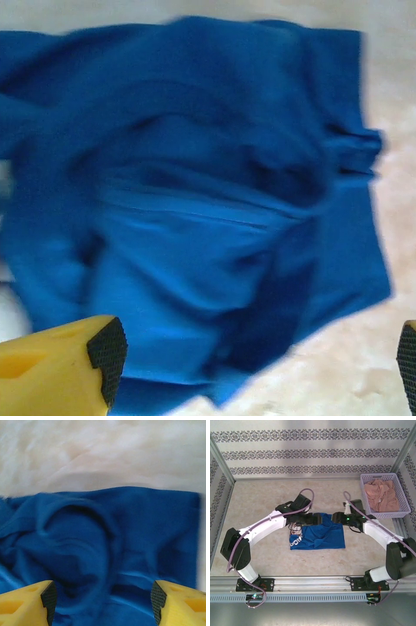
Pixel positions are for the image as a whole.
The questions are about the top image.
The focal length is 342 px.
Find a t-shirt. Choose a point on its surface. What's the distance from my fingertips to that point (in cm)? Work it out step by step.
Where the fingertips would meet: pixel (261, 335), depth: about 9.4 cm
T-shirt: pixel (185, 200), depth: about 16.2 cm
Ahead = object depth - fingertip depth = 16.2 - 9.4 = 6.8 cm
Right of the fingertips: about -3.5 cm
Down from the fingertips: about -3.9 cm
Distance = sqrt(ahead^2 + right^2 + down^2) = sqrt(6.8^2 + (-3.5)^2 + (-3.9)^2) = 8.6 cm
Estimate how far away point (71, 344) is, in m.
0.073
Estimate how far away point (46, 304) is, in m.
0.161
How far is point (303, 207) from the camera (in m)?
0.199
